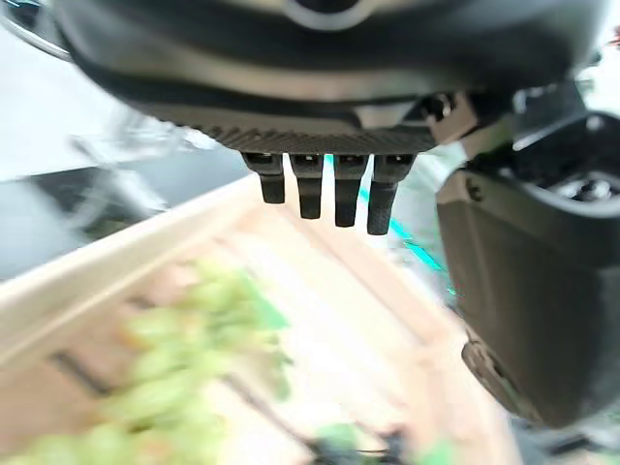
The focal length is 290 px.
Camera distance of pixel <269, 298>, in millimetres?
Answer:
Its depth is about 288 millimetres.
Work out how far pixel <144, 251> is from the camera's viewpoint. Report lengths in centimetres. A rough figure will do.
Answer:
The camera is 17 centimetres from pixel <144, 251>.
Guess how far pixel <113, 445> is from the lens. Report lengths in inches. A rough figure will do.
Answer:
Maybe 6 inches.
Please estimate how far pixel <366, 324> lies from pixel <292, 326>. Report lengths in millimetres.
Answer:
It comes to 122 millimetres.
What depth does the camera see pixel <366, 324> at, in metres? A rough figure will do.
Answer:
The depth is 0.38 metres.
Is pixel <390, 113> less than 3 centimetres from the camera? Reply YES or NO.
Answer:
NO.
